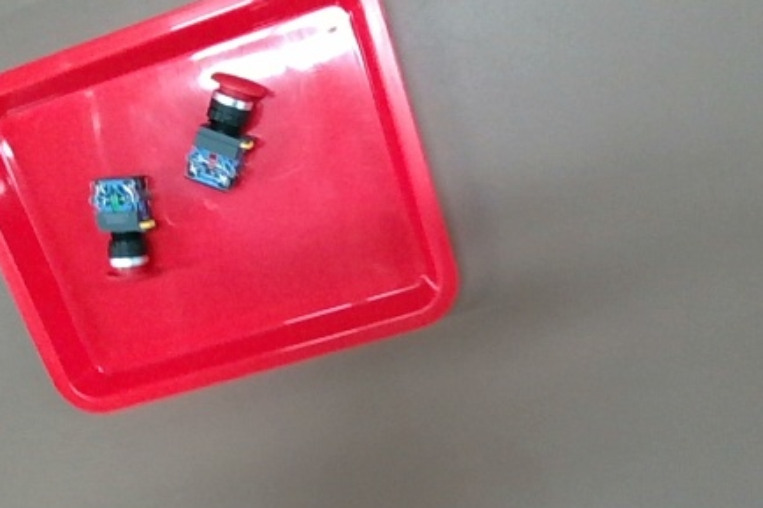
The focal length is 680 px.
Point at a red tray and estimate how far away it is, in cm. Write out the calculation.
Pixel: (322, 257)
Edges: (3, 268), (415, 127)
Span in the image = √((415 - 3)² + (268 - 127)²) = 435 px
Physical span ≈ 32.9 cm
Depth = focal length × physical span / span in the image = 680 × 32.9 / 435 = 51.4 cm
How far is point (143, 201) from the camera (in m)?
0.51
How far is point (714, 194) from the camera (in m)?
0.50
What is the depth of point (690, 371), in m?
0.54
